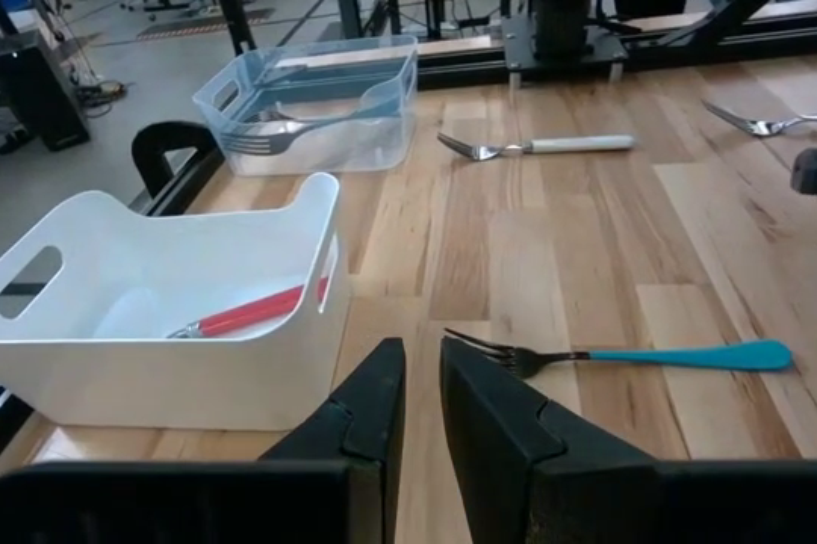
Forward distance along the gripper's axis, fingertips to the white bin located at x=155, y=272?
~24.6cm
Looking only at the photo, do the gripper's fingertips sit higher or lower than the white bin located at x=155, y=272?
Lower
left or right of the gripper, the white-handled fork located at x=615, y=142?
Right
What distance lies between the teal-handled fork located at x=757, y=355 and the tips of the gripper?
~23.2cm
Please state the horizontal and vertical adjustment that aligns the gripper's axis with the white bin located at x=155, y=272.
Left by 18.0cm and down by 6.7cm
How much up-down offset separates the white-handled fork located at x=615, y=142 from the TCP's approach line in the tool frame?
Up by 2.0cm
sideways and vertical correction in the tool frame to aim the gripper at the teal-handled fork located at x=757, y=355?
Right by 18.3cm and down by 6.9cm
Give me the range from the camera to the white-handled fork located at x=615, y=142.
~42.1cm
